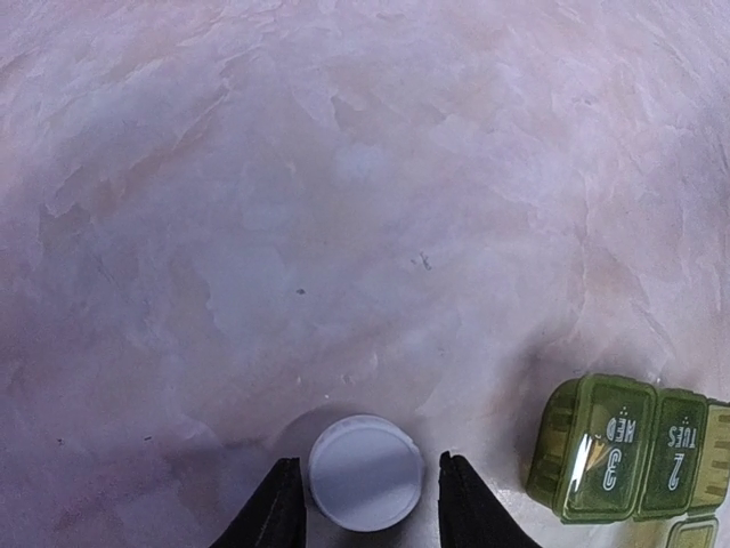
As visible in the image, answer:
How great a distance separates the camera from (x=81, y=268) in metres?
0.104

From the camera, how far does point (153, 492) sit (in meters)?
0.092

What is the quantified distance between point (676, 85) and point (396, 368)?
0.734ft

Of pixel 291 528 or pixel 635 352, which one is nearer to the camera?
pixel 291 528

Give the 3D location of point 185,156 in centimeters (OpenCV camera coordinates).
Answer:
(-5.8, -3.8, 11.7)

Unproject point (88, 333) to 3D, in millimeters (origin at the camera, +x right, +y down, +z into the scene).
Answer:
(-83, 18, 100)

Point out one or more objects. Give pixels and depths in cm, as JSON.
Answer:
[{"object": "white cap", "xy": [367, 489], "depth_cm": 8.8}]

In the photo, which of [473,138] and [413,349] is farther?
[473,138]

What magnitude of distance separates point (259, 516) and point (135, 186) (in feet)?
0.338

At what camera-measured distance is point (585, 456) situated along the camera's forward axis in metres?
0.086

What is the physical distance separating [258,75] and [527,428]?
14.7cm

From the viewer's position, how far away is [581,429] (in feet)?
0.288

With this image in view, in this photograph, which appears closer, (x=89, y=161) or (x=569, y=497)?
(x=569, y=497)

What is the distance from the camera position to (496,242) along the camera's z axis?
123 mm

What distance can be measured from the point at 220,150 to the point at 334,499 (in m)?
0.107

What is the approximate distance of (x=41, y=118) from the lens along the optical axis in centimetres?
11.5

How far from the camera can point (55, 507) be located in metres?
0.084

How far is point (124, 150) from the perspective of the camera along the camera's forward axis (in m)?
0.115
